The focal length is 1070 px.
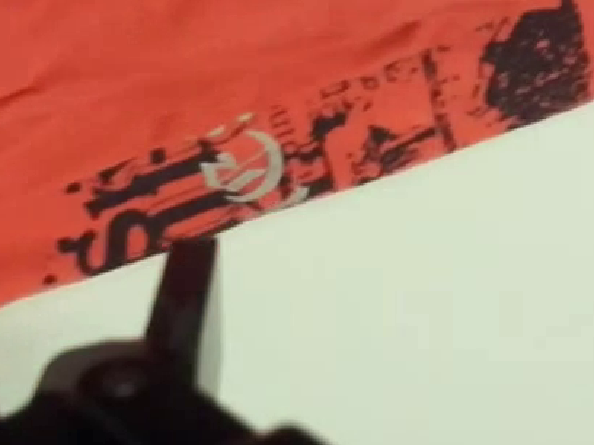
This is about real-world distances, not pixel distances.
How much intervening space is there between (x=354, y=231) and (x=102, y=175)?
0.290ft

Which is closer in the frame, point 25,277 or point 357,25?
point 357,25

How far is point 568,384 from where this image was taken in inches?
16.69

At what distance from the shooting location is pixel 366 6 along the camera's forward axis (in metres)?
0.302

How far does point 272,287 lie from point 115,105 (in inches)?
3.64

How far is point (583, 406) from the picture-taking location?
17.00 inches

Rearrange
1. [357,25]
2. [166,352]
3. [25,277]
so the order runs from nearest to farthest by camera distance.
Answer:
[166,352] → [357,25] → [25,277]

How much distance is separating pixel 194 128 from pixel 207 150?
0.43 inches

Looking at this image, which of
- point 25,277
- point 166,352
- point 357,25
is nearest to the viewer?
point 166,352

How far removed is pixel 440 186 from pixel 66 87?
13.3 cm

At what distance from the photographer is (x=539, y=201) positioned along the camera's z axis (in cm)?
37.6

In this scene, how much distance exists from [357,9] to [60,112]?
0.091 metres

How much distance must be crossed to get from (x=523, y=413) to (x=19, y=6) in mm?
257

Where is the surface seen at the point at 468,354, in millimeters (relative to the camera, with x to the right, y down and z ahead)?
(64, 49, 404)

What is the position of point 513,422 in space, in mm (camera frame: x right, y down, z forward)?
(85, 78, 428)

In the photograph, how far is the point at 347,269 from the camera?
1.220 ft

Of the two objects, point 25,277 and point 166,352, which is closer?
point 166,352

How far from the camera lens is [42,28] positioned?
28.1cm

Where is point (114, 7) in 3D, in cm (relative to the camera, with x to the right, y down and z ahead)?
(-4.9, -5.8, 28.3)

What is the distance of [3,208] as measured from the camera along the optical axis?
32.6cm

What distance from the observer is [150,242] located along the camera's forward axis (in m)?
0.340

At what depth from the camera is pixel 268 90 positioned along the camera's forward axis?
1.062 ft

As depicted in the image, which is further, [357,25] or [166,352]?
[357,25]
